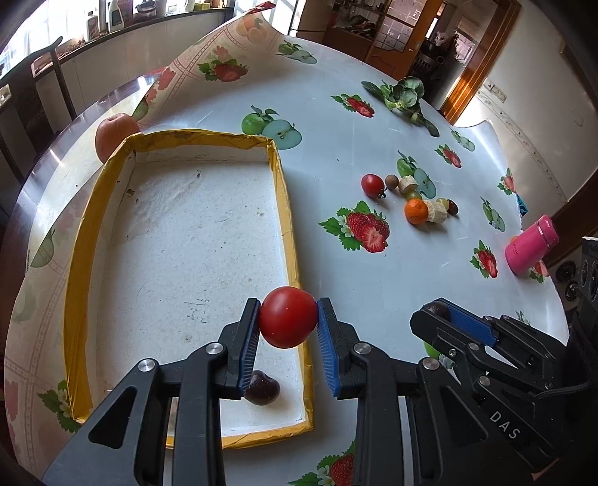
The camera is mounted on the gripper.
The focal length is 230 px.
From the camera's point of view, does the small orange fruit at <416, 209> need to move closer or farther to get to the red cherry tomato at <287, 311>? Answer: Closer.
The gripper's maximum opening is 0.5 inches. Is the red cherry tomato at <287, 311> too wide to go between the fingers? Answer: Yes.
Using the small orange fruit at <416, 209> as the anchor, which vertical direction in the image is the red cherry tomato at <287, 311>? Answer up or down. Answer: Down.
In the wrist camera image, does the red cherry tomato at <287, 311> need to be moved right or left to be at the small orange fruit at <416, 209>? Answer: Right.
